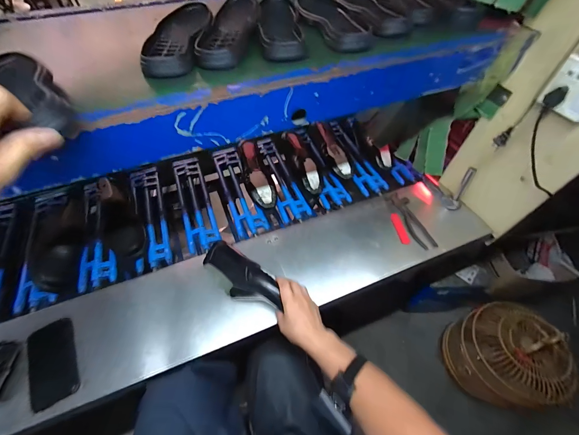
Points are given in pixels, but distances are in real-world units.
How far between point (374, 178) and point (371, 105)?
469 mm

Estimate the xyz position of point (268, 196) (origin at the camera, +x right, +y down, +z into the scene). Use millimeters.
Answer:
(-66, -66, 810)

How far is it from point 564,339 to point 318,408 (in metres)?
0.99

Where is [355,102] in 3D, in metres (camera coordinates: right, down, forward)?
(0.117, -0.204, 0.462)

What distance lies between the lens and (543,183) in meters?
0.59

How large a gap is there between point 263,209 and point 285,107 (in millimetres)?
425

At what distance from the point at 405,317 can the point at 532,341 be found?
1.629ft

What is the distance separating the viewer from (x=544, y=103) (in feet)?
1.69

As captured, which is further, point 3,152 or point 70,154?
point 70,154

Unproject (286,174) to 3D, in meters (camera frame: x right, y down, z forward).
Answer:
(-0.010, -0.153, 0.917)

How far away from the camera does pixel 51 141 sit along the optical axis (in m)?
0.27

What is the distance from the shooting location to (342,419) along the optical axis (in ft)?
1.32

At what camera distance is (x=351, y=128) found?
1.08 m

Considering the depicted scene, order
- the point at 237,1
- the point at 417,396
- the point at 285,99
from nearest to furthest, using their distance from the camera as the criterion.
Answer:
the point at 285,99, the point at 237,1, the point at 417,396

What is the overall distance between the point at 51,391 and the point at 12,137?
53.9 cm

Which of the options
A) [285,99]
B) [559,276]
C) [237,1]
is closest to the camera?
[285,99]

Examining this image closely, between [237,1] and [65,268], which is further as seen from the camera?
[65,268]

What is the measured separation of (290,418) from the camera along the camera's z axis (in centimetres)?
43.7

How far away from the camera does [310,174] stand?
855 millimetres

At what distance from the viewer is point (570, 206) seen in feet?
3.59

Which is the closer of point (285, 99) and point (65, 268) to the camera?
point (285, 99)

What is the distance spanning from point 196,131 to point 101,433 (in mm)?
1488

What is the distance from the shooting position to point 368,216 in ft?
2.38
